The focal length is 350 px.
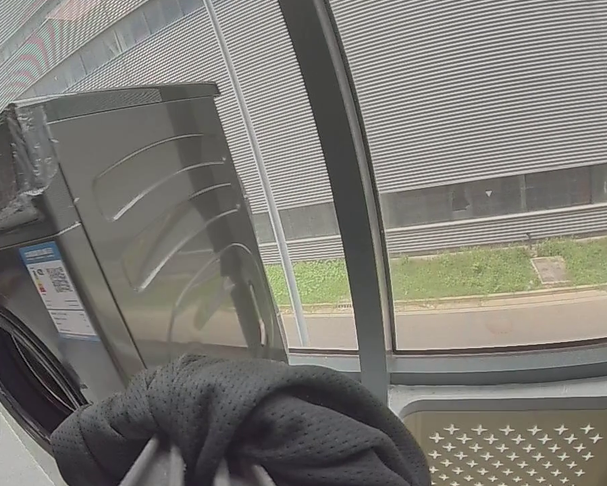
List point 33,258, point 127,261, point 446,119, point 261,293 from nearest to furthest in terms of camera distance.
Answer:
point 33,258
point 127,261
point 261,293
point 446,119

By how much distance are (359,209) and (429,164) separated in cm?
20.7

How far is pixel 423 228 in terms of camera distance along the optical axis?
84.7cm

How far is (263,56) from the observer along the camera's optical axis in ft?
2.466

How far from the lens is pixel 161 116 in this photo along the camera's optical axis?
0.416 metres

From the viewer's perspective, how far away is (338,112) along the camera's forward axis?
676mm

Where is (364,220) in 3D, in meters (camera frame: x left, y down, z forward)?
(-0.123, -0.044, 0.728)

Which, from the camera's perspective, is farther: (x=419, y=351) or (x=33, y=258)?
(x=419, y=351)

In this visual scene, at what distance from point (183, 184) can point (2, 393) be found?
0.615 meters

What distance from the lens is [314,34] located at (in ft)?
2.036

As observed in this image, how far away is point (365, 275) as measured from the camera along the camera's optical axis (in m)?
0.773

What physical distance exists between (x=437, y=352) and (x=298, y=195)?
57.3cm

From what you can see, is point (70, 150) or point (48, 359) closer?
point (70, 150)

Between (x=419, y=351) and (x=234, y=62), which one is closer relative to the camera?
(x=234, y=62)

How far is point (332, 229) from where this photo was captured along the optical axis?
2.903ft

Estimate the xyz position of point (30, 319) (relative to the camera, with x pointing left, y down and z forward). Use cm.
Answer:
(31.2, 9.4, 32.0)

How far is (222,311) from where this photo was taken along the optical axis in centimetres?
50.2

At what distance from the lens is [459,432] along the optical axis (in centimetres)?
48.2

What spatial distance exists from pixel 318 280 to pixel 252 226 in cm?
36.6

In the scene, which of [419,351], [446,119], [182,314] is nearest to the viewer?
[182,314]

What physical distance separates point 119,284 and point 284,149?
0.595 meters

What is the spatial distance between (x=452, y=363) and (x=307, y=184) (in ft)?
1.977

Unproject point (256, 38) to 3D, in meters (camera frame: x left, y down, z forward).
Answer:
(0.083, -0.467, 0.739)
